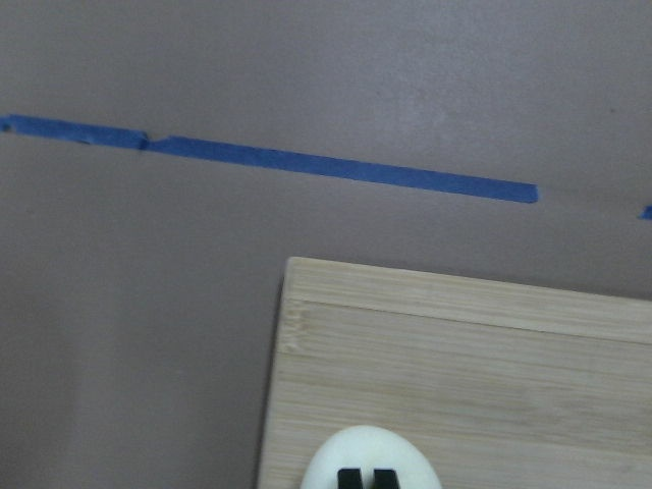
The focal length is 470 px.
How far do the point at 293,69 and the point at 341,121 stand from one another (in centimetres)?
3.7

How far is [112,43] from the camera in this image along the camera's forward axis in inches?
9.49

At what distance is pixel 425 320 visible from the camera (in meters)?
0.20

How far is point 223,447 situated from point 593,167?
0.731 ft

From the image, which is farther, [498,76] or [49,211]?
[498,76]

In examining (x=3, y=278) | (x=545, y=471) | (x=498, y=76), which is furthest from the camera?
(x=498, y=76)

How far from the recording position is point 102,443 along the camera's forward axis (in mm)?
204

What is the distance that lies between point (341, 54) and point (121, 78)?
4.43 inches

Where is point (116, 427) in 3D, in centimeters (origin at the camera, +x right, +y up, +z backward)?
(-9.2, -8.0, -20.5)

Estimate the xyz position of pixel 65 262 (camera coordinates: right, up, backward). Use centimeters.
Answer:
(-12.1, -0.9, -21.9)

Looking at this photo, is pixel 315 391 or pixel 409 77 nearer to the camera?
pixel 315 391

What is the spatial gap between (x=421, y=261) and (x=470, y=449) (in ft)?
0.27

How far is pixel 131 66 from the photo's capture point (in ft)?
0.78

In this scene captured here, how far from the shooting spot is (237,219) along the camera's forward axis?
8.89 inches

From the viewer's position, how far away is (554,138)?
24.1 cm

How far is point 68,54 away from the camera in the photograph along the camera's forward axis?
9.40 inches

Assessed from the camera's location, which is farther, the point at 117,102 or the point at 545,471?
the point at 117,102

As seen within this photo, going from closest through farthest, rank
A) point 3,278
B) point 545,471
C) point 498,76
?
1. point 545,471
2. point 3,278
3. point 498,76

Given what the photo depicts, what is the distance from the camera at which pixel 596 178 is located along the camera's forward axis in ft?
0.78

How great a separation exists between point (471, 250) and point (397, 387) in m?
0.08

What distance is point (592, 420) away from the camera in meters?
0.20

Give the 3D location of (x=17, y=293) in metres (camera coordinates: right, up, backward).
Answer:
(-0.142, -0.023, -0.215)

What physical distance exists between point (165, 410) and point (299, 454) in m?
0.06
